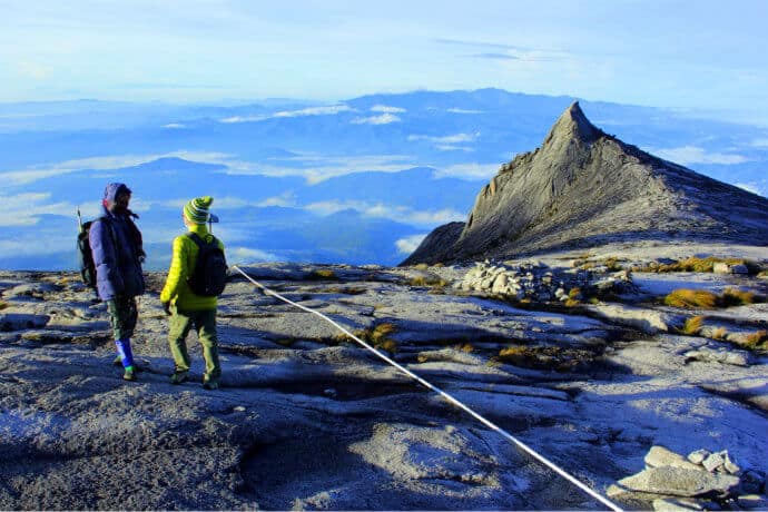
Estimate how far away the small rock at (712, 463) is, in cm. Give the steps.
Opposite edges: (702, 462), (724, 462)
Real size ~ 27.8 cm
Apparent size = 724 - 702 = 22 px
Focal length ~ 670 px
Distance = focal length * real size / apparent size = 670 * 27.8 / 22 = 846.6 cm
